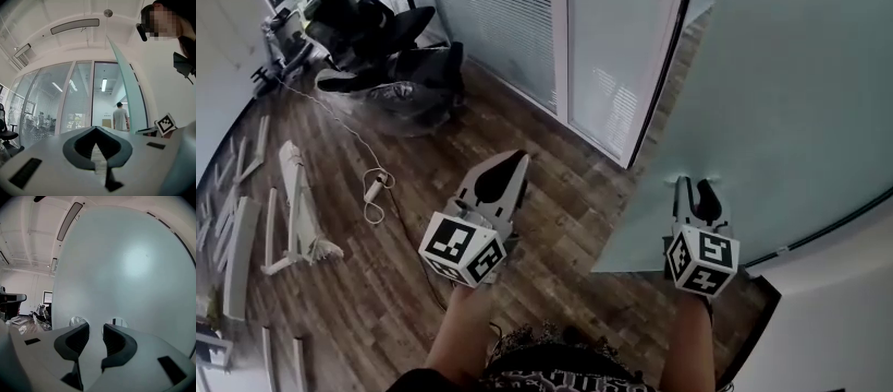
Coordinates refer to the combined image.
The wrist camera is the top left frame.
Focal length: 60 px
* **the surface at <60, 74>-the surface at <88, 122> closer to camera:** the surface at <88, 122>
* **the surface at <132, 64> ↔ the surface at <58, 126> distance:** 1.992 m
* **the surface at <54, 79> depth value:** 1.023 m
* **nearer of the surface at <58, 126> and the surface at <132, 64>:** the surface at <58, 126>
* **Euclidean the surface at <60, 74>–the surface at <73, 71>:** 0.304 m
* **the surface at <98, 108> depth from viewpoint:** 4.525 m
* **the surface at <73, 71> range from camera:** 1.078 m
